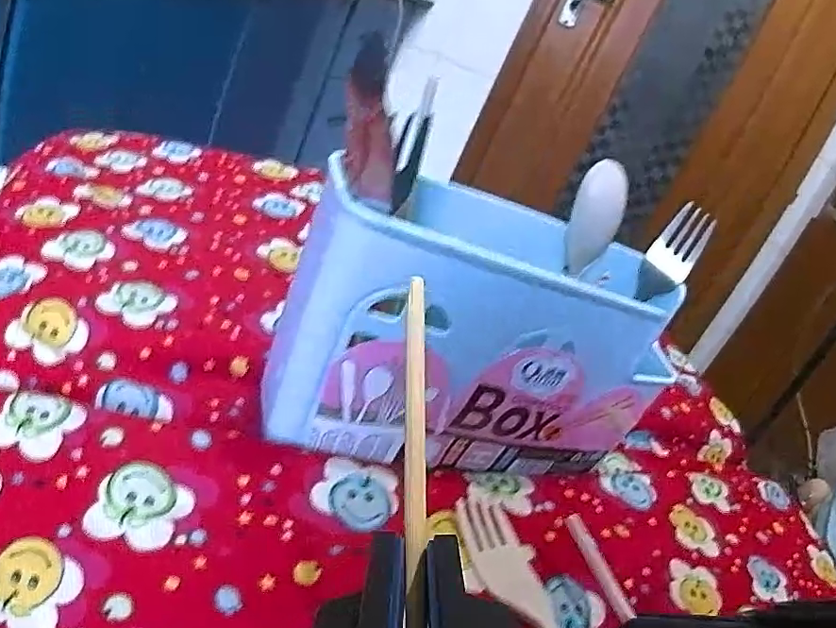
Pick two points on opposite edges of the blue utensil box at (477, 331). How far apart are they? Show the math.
Actual size ≈ 12.5 cm
Edge pixels: (446, 466), (508, 201)
Apparent size = √((508 − 446)² + (466 − 201)²) = 272 px
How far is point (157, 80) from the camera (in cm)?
69.9
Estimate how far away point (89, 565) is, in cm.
16.2
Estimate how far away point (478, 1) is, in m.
1.31
